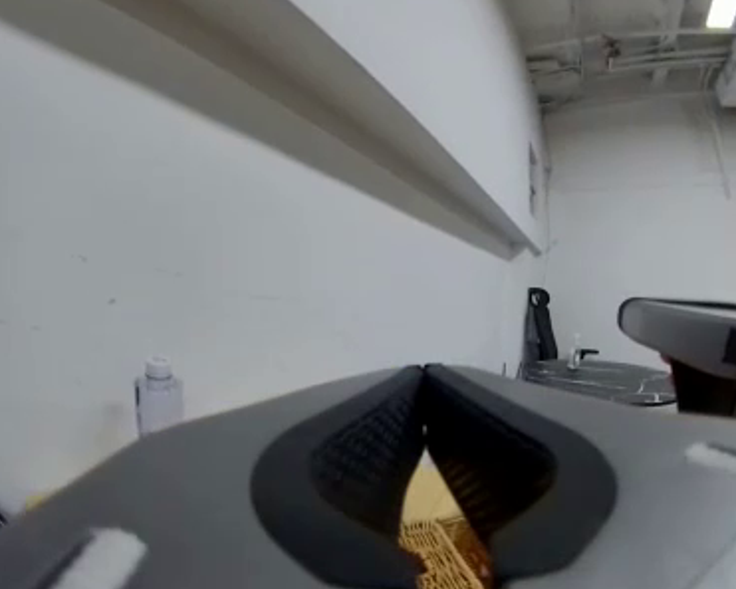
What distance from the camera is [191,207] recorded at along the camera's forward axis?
1.401 ft

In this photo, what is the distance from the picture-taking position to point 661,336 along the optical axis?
0.425 feet

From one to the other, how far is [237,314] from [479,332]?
4.371 feet

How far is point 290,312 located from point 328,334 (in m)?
0.122

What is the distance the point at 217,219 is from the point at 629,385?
1.569m

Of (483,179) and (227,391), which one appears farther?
(483,179)

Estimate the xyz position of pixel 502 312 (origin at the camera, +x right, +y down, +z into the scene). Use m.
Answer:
(0.913, 0.149, 1.944)

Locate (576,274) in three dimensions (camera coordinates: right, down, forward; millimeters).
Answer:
(1863, -103, 2322)

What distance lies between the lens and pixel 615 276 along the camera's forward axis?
211.4 cm

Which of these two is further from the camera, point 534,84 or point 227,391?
point 534,84

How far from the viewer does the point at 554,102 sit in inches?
89.97

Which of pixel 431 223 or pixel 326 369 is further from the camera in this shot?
pixel 431 223

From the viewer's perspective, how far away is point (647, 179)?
73.77 inches

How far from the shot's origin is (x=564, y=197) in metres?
2.354

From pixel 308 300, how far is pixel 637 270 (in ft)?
9.167

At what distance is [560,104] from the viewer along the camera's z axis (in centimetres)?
227.7

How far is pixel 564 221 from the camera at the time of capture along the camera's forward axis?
93.20 inches

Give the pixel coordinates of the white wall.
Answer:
(72, 236)
